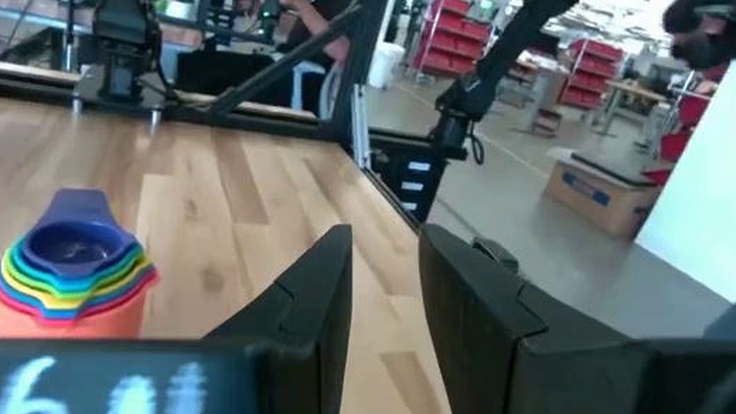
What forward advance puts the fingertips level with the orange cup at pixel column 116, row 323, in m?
Estimated 0.119 metres.
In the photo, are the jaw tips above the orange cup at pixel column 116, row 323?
Yes.
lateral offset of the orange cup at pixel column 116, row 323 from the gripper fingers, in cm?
Best guess: 14.4 centimetres left.
